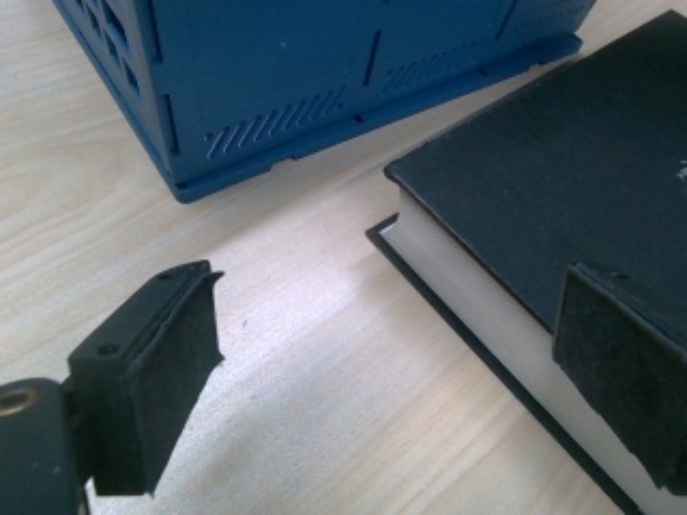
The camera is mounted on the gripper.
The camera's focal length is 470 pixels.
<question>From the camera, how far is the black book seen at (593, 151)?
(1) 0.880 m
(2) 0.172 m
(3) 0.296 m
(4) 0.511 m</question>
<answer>2</answer>
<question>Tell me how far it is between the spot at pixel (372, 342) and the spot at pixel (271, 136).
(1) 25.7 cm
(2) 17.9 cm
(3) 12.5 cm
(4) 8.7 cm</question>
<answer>4</answer>
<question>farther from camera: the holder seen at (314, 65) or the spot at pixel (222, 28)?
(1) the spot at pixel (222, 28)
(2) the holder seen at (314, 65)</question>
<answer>2</answer>
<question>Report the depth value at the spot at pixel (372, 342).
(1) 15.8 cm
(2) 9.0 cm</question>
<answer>1</answer>
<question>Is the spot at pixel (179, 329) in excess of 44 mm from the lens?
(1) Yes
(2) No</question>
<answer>1</answer>
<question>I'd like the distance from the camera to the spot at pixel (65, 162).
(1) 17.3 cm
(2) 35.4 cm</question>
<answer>1</answer>
